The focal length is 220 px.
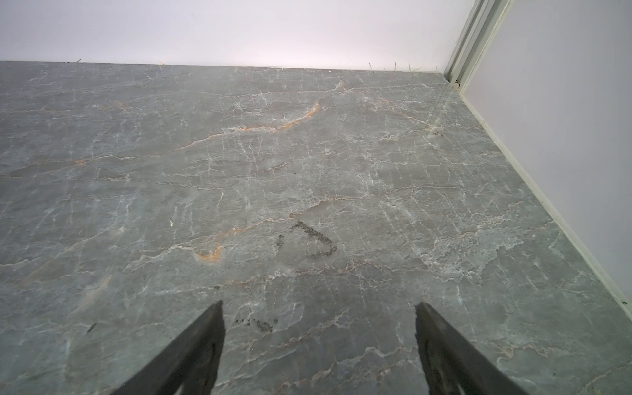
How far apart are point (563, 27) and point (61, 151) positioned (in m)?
0.548

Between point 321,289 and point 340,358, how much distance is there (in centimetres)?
4.0

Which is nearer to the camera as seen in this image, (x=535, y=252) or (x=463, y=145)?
(x=535, y=252)

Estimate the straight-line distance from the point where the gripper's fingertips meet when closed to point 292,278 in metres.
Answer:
0.075

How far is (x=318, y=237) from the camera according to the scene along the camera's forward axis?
18.6cm

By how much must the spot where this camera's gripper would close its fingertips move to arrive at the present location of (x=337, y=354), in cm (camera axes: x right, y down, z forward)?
(1.2, 4.6, 4.5)

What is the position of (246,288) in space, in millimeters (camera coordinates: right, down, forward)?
(-53, 66, 160)

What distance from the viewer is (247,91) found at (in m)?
0.318

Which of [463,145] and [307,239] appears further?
[463,145]

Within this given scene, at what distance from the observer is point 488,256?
0.184 metres

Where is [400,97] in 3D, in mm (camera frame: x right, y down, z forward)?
(120, -128, 328)

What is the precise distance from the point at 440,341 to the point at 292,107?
11.03 inches

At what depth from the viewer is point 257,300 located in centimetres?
15.6

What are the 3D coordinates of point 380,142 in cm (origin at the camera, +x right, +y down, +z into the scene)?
(7.2, -5.4, 26.4)

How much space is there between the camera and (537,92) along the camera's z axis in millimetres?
257

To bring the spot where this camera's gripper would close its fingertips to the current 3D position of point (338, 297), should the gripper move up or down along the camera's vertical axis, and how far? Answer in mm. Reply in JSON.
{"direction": "down", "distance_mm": 22}

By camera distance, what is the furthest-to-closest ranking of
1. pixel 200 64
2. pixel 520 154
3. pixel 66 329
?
pixel 200 64, pixel 520 154, pixel 66 329

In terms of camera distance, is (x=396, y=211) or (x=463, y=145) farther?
(x=463, y=145)

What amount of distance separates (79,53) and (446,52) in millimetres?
627

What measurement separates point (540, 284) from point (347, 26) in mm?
392

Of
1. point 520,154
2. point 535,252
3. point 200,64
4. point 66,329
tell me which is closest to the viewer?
point 66,329

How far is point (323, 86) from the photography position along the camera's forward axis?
33.6cm

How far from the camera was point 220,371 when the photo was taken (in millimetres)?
132

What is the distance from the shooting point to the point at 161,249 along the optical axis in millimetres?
175

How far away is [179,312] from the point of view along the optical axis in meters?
0.149

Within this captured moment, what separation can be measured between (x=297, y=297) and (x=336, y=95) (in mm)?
262

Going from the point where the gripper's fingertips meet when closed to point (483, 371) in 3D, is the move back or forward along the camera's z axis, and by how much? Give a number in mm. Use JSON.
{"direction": "back", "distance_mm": 33}
